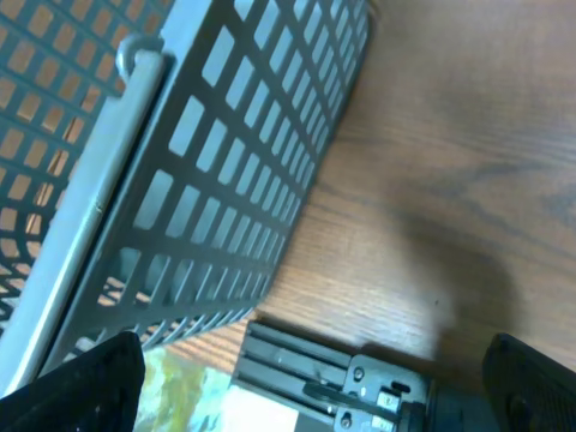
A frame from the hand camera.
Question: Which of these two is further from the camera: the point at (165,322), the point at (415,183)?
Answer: I think the point at (415,183).

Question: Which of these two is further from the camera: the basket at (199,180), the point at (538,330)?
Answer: I think the point at (538,330).

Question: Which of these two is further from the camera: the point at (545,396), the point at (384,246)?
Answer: I think the point at (384,246).

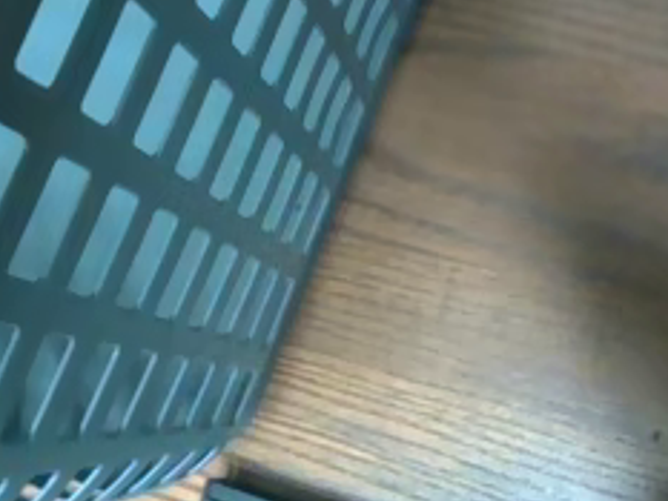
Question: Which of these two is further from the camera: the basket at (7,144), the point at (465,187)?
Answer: I think the point at (465,187).

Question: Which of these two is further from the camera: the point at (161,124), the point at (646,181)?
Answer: I think the point at (646,181).

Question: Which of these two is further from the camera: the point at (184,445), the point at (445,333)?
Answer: I think the point at (445,333).

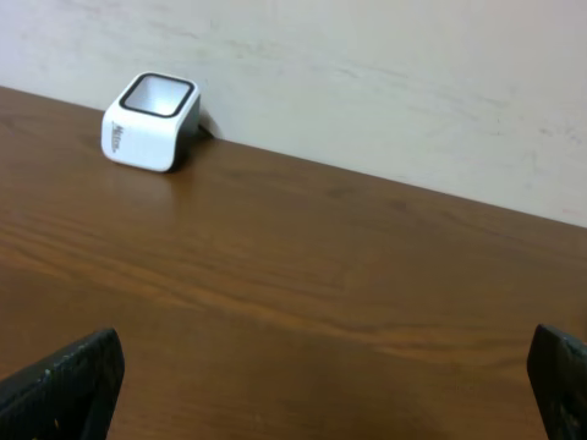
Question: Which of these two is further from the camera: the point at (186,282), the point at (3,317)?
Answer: I think the point at (186,282).

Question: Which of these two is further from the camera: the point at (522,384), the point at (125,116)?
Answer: I think the point at (125,116).

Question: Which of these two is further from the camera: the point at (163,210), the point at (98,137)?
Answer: I think the point at (98,137).

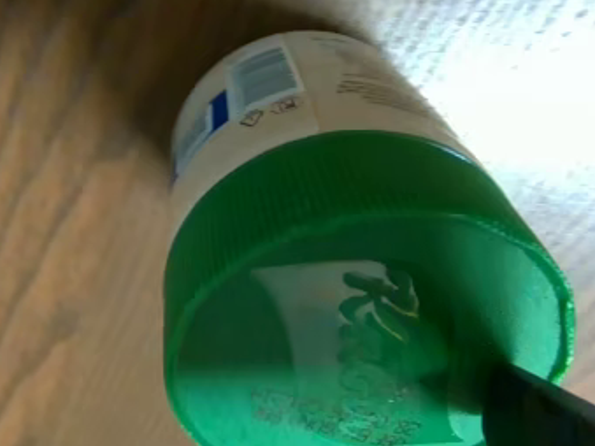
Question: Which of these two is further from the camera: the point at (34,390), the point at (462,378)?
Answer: I think the point at (34,390).

